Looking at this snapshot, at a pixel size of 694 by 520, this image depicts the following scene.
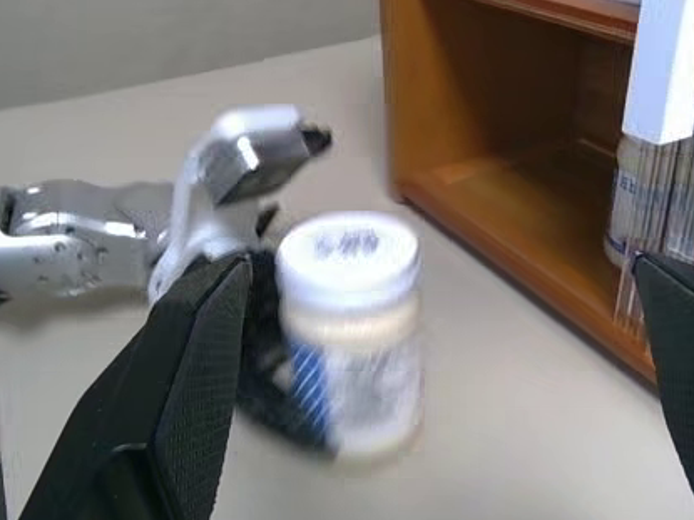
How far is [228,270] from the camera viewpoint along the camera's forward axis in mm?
102

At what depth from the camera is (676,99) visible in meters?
0.224

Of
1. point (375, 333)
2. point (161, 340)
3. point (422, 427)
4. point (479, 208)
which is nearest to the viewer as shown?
point (161, 340)

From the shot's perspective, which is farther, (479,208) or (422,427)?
(479,208)

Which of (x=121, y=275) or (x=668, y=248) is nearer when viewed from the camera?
(x=668, y=248)

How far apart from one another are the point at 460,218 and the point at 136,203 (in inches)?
7.58

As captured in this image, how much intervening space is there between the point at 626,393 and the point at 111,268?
26.6cm

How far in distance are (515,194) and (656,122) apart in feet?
0.675

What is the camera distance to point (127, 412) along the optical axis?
73 millimetres

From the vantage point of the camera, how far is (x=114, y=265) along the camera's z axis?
1.131 ft

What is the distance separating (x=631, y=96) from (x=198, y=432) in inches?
8.39

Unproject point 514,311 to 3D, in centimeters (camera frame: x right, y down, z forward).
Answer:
(9.6, 3.0, 37.2)

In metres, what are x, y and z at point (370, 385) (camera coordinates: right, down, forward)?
(0.009, 0.048, 0.255)

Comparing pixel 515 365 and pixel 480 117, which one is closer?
pixel 515 365

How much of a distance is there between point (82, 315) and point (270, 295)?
0.153 m

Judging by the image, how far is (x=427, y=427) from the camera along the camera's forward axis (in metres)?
0.303

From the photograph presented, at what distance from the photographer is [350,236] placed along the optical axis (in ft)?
0.838

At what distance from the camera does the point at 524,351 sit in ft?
1.128

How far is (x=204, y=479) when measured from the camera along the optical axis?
3.32 inches

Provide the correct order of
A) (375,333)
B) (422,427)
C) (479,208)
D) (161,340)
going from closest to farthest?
(161,340) < (375,333) < (422,427) < (479,208)

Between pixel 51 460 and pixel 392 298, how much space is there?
17.7 cm

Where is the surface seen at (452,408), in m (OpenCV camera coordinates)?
(0.051, 0.071, 0.313)

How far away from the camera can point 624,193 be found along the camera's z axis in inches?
11.72
